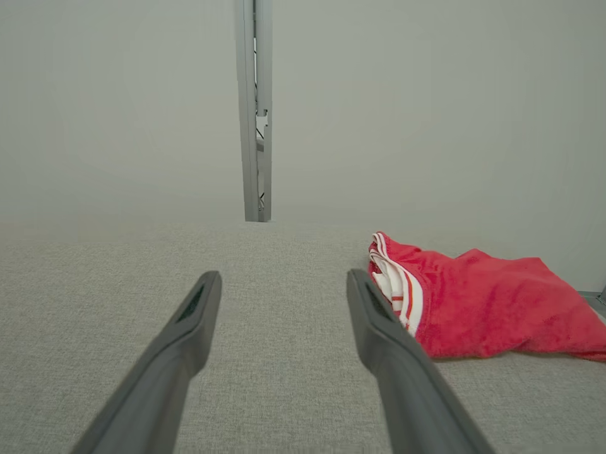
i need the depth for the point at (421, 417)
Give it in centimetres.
About 5.8 cm.
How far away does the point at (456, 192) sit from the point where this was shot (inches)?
Approximately 31.0 in.
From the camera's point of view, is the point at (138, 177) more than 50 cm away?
Yes
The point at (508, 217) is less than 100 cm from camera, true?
Yes
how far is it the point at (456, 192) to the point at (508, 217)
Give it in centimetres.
Estimated: 15.7 cm.
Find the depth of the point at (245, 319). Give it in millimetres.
Close to 266 mm.
